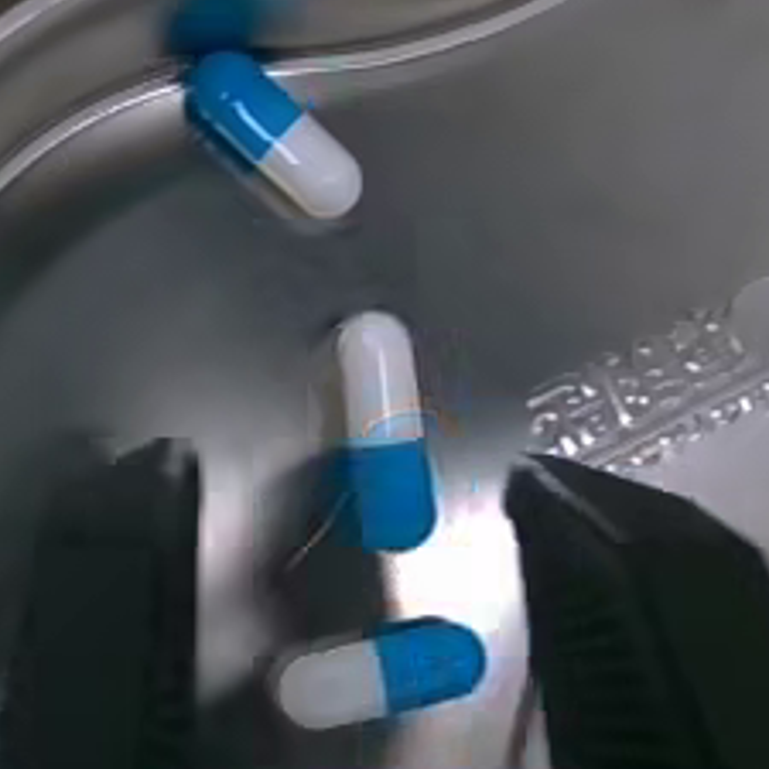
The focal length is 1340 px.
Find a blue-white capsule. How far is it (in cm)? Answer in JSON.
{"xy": [234, 93], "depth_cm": 12.8}
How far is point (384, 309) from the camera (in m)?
0.136
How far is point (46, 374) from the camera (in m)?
0.128
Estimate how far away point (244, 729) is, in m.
0.129
